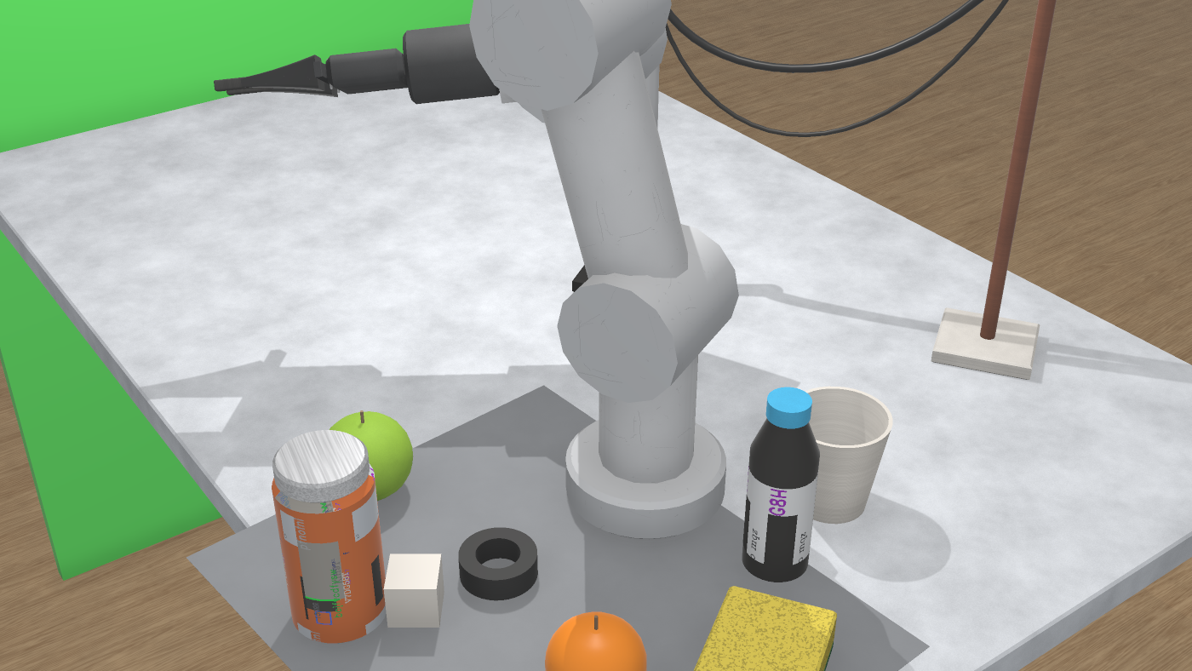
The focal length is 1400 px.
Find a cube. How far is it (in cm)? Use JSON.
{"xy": [414, 590], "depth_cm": 94.0}
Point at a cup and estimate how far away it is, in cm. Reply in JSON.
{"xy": [846, 463], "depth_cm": 100.9}
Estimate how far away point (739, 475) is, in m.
1.100
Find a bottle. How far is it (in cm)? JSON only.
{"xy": [781, 490], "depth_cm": 95.2}
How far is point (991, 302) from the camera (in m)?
1.219
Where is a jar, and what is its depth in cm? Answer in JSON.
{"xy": [329, 536], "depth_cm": 88.9}
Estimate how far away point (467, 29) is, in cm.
108.3
